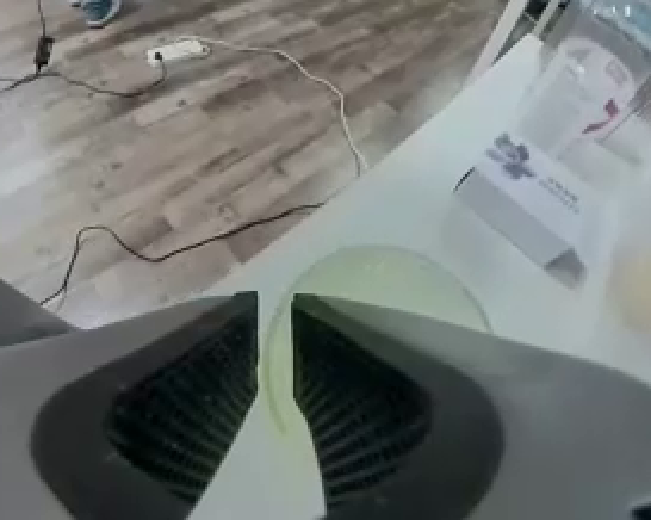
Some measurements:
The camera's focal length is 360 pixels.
Point 594,227 is at a depth of 0.24m.
Between point 370,139 and point 48,196, the lens is nearest to point 48,196.
The distance from the camera to point 222,94 is 1.21m.
Given point 404,227 and point 301,118, the farther one from the lens is point 301,118.
Point 327,127 is at a depth of 1.26m.
The segment joining point 404,227 and point 48,196 has a length of 1.16m.
